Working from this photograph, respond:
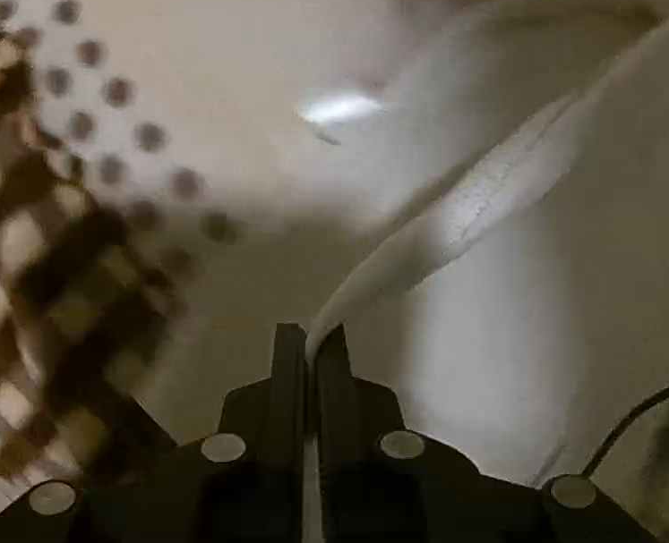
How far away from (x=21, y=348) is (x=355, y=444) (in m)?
0.13

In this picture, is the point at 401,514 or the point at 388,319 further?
the point at 388,319

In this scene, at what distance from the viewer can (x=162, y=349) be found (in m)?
0.17

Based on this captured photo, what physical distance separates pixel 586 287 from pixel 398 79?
129 millimetres

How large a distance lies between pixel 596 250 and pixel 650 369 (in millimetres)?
75

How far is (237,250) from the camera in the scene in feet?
0.60

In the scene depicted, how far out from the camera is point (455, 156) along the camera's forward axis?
21.4cm

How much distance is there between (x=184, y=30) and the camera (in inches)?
6.97

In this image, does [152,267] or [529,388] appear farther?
[529,388]

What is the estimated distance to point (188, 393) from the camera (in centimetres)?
17.4

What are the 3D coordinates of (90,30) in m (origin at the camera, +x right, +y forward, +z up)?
(-0.086, 0.165, 0.083)

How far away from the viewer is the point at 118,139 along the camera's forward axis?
0.17 metres

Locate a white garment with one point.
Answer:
(613, 89)

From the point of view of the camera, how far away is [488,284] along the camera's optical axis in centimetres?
21.8

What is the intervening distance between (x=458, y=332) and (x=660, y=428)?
5.79 inches

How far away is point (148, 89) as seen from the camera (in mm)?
172

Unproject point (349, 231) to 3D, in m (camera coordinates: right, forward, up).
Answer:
(0.005, 0.196, 0.014)

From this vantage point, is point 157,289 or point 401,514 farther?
point 157,289
